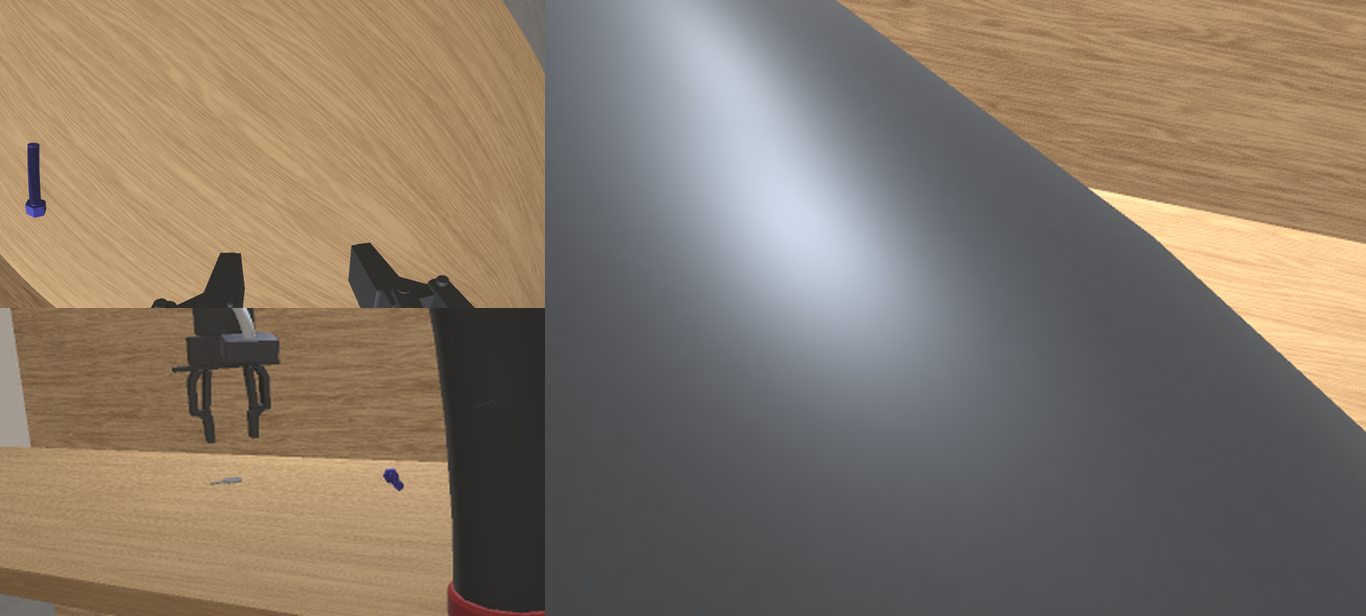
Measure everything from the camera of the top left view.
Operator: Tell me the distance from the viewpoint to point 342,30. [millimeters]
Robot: 173 millimeters
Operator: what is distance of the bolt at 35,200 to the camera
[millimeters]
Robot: 182 millimeters
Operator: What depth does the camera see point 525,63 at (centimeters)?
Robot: 17.8 centimeters
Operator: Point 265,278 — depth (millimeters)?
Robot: 215 millimeters
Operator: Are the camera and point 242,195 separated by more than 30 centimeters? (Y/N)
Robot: N
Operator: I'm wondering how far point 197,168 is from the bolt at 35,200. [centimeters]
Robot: 15.7 centimeters
